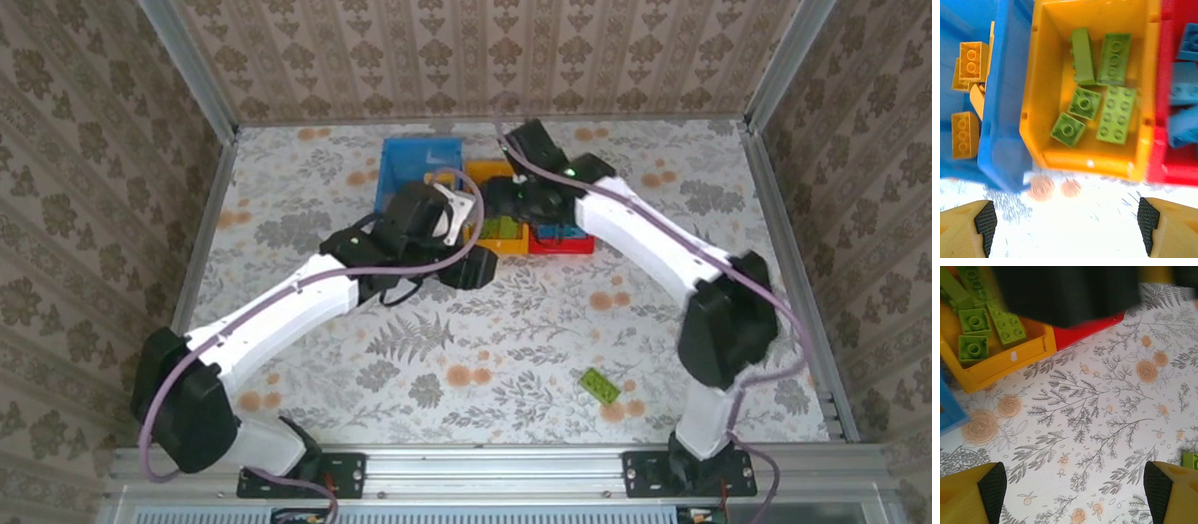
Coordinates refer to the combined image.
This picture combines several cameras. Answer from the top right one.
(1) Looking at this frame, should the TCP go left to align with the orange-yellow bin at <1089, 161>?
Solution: No.
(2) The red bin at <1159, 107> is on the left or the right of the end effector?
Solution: For the red bin at <1159, 107>, it's right.
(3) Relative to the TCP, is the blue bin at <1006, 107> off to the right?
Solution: No.
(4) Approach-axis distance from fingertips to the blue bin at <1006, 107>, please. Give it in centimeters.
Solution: Close to 11.1 centimeters.
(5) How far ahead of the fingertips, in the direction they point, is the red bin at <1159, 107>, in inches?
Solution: 3.5 inches along the approach axis.
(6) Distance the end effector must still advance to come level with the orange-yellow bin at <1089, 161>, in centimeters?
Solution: Approx. 11.3 centimeters.
